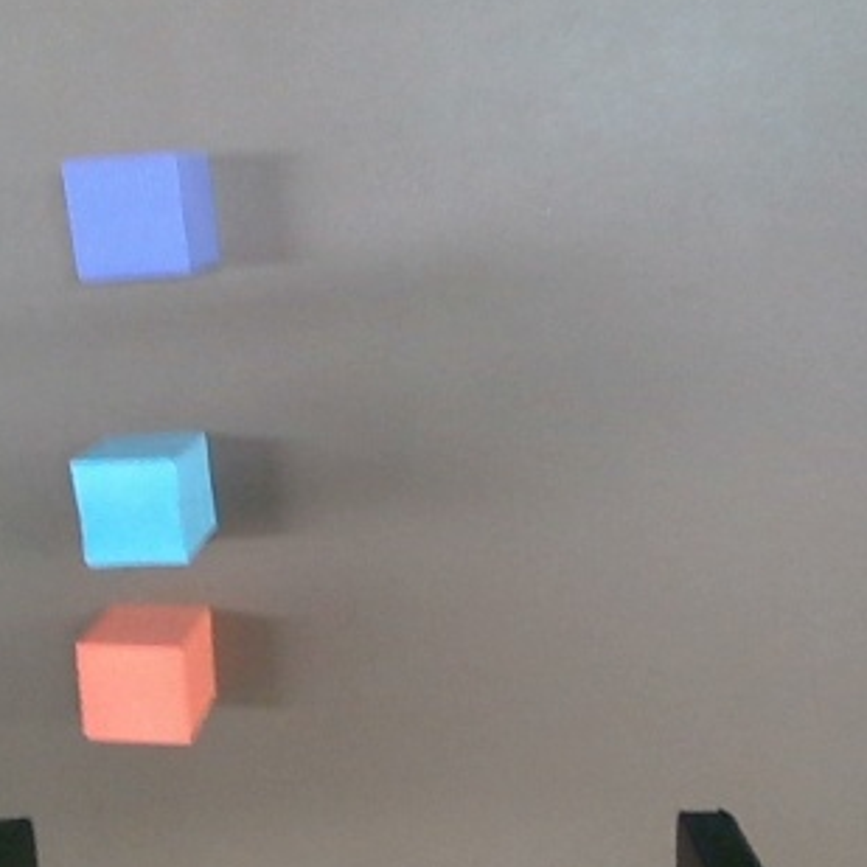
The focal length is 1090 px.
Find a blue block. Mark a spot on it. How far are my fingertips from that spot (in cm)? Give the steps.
Where the fingertips would meet: pixel (359, 831), depth ≈ 16.4 cm
Blue block: pixel (147, 503), depth ≈ 58.1 cm
Ahead = object depth − fingertip depth = 58.1 − 16.4 = 41.7 cm
Right of the fingertips ≈ -14.1 cm
Down from the fingertips ≈ -2.4 cm
Distance = √(ahead² + right² + down²) = √(41.7² + (-14.1)² + (-2.4)²) = 44.1 cm
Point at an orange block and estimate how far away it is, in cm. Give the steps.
Location: (147, 669)
Opposite edges: (79, 676), (214, 676)
Span in pixels = 214 − 79 = 135 px
Actual span ≈ 7.9 cm
Distance from the camera = focal length × actual span / span in pixels = 1090 × 7.9 / 135 = 63.8 cm
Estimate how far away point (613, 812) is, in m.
0.683
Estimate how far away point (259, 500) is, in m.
0.647
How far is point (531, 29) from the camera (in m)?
0.563
